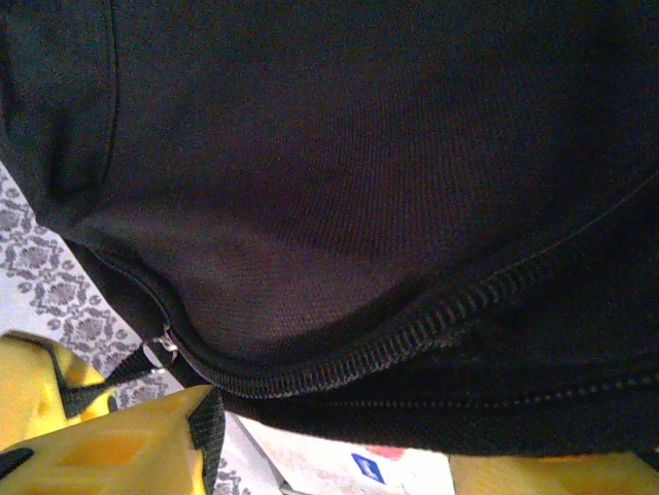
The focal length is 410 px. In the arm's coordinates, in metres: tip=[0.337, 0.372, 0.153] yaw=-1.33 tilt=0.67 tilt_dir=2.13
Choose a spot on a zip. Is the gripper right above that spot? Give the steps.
Zip: pixel (340, 371)
Going straight down, the gripper lands at: (332, 405)
Offset right in the image ≈ 0.001 m
Offset up in the image ≈ 0.011 m
Image right, in the arm's axes = (cos(yaw), sin(yaw)) = (cos(-1.33), sin(-1.33)) = (0.238, -0.971)
Image up, in the arm's axes = (-sin(yaw), cos(yaw)) = (0.971, 0.238)
Move = offset right * image right + offset up * image up = 0.001 * (0.238, -0.971) + 0.011 * (0.971, 0.238) = (0.011, 0.002) m
Target = tip + move = (0.337, 0.372) + (0.011, 0.002) = (0.348, 0.374) m
Length of the move = sqrt(0.011^2 + 0.002^2) = 0.011 m
Lined up (within 0.02 m)? 0.011 < 0.02, so yes
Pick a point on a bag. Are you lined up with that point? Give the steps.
Bag: pixel (378, 210)
Going straight down, the gripper lands at: (332, 405)
Offset right in the image ≈ -0.008 m (as if seen from straight overhead; perspective puts the point's pixel right of the landing spot)
Offset up in the image ≈ 0.036 m
Image right, in the arm's axes = (cos(yaw), sin(yaw)) = (cos(-1.33), sin(-1.33)) = (0.238, -0.971)
Image up, in the arm's axes = (-sin(yaw), cos(yaw)) = (0.971, 0.238)
Move = offset right * image right + offset up * image up = -0.008 * (0.238, -0.971) + 0.036 * (0.971, 0.238) = (0.033, 0.016) m
Target = tip + move = (0.337, 0.372) + (0.033, 0.016) = (0.370, 0.388) m
Length of the move = sqrt(0.033^2 + 0.016^2) = 0.037 m
Lined up (within 0.02 m)? 0.037 >= 0.02, so no
